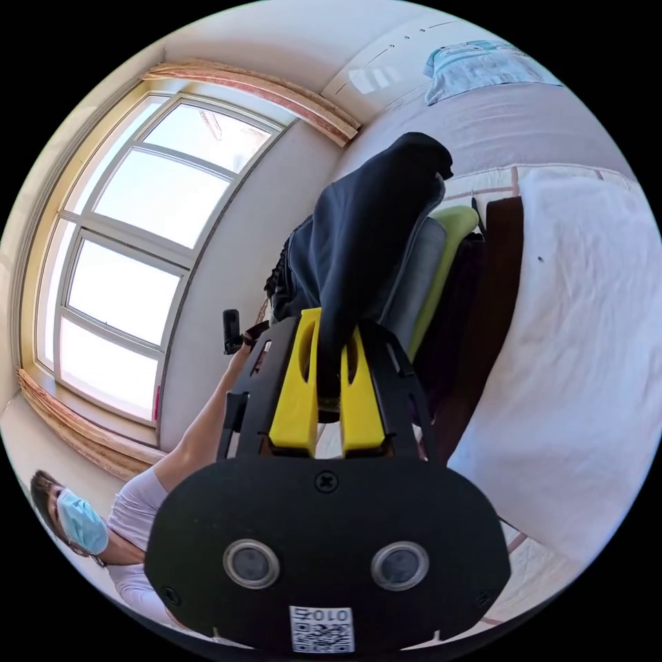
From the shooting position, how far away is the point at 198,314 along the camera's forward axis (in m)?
1.05

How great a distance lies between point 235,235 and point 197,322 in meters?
0.60

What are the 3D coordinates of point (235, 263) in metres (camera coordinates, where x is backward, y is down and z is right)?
(-1.072, -0.467, -0.595)

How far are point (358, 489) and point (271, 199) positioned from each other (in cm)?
143.6

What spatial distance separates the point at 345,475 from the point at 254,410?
0.04 meters

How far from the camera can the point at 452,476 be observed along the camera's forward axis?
4.3 cm

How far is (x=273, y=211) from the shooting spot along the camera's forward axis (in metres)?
1.07

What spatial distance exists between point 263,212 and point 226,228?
257mm

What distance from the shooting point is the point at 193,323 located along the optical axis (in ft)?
3.44

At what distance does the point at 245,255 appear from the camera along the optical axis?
1083 mm

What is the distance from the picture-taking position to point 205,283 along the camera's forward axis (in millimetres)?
1032

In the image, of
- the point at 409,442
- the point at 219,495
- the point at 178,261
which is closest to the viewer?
the point at 219,495

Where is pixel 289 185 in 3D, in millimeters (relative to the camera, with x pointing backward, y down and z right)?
(-1055, -1035, -276)

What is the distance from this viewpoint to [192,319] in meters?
1.04

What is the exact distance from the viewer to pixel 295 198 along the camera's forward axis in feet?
3.57

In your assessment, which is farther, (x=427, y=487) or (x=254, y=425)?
(x=254, y=425)

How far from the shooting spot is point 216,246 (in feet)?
3.30

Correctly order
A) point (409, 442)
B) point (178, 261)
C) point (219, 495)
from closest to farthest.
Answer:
point (219, 495) → point (409, 442) → point (178, 261)

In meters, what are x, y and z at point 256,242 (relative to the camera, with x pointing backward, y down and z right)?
(-1.084, -0.608, -0.471)

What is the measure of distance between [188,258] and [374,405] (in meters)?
1.41

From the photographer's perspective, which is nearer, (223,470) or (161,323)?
(223,470)

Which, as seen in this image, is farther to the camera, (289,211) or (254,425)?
(289,211)

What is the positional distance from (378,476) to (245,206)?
1.42m
